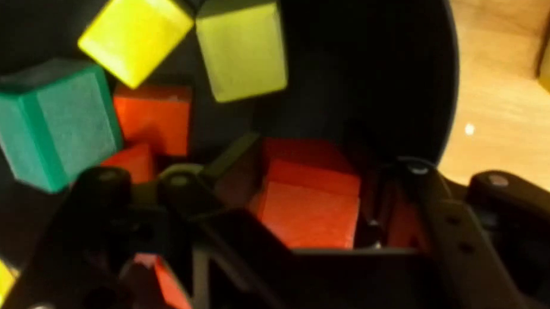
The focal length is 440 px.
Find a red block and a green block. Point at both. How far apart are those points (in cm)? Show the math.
Red block: at (152, 107), depth ≈ 17.9 cm
Green block: at (49, 107), depth ≈ 15.2 cm
Offset across the image ≈ 3.2 cm
Depth offset = 17.9 - 15.2 = 2.7 cm
Straight-line distance = √(offset across the image² + depth offset²) = √(3.2² + 2.7²) = 4.2 cm
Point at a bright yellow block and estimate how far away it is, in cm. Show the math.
Pixel: (141, 24)
Opposite edges: (108, 2), (166, 56)
Span in the image = √((166 - 108)² + (56 - 2)²) = 79 px
True span ≈ 2.8 cm
Depth = focal length × true span / span in the image = 440 × 2.8 / 79 = 15.6 cm
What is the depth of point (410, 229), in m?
0.103
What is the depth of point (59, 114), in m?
0.155
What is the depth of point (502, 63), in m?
0.195
